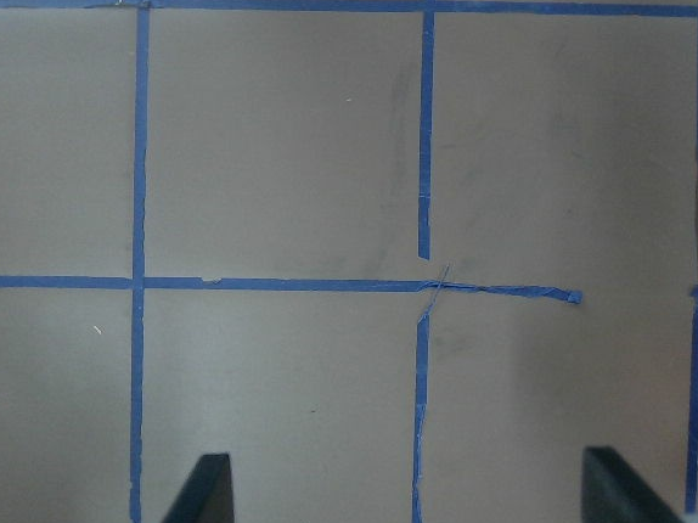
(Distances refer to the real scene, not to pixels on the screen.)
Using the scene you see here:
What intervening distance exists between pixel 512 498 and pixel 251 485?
0.744 ft

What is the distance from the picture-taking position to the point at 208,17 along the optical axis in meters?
0.479

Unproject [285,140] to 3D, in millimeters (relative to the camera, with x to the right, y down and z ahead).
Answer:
(-54, -103, 481)

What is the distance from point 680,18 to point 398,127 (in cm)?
25.8

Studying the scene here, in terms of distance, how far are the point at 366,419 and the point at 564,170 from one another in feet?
0.893

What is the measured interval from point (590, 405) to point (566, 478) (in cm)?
6.7

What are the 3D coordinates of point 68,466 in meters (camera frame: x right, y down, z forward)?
(-0.242, 0.177, 0.493)

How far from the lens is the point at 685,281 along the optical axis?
48.0 centimetres

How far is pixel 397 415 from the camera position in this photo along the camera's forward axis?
487mm

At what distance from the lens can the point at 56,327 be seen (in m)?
0.489

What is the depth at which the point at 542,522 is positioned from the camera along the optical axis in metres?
0.489

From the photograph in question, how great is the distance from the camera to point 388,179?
18.94 inches

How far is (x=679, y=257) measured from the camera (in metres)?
0.479

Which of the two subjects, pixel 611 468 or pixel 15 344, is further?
pixel 15 344

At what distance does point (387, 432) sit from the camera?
19.21 inches

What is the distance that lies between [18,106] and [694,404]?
63.4 cm

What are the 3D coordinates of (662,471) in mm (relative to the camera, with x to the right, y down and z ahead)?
(272, 183, 485)

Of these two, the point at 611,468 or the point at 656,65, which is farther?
the point at 656,65

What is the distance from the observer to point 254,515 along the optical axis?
1.614 feet

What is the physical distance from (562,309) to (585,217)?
82mm
